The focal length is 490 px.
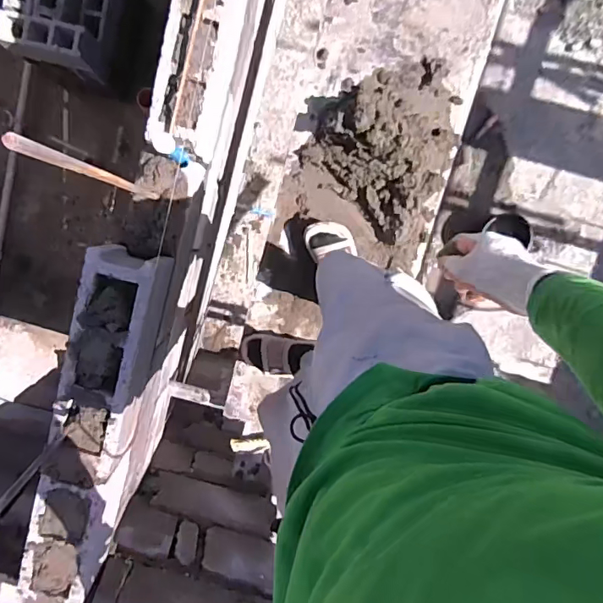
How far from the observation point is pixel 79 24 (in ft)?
6.144

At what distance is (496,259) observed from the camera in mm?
598

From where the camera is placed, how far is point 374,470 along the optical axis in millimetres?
389

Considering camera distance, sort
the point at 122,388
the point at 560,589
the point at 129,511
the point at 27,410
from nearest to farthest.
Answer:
the point at 560,589, the point at 122,388, the point at 129,511, the point at 27,410

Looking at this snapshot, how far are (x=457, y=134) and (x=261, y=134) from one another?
1471 mm

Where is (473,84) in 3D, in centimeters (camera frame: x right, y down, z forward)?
(40.5, -53.3, 130.3)

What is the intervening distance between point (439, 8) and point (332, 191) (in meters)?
0.488

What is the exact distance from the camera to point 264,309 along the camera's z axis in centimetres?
134.7

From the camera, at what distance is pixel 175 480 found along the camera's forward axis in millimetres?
1403

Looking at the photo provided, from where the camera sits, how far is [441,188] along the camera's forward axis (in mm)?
1333

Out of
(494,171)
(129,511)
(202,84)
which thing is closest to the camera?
(202,84)

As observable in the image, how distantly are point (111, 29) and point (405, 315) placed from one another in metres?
2.333

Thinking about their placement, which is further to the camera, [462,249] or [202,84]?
[202,84]

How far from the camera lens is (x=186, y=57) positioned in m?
0.916

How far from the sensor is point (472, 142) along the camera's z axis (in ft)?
8.952

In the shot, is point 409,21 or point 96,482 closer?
point 96,482

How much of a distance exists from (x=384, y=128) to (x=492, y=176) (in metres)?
1.777

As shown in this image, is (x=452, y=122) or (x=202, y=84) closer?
(x=202, y=84)

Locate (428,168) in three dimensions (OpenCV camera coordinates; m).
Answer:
(0.301, -0.331, 1.298)

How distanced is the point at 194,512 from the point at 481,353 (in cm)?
99.5

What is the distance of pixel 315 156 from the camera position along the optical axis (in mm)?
1289

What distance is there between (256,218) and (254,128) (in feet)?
1.529

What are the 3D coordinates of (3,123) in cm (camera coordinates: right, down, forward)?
(-157.2, -94.8, 232.4)
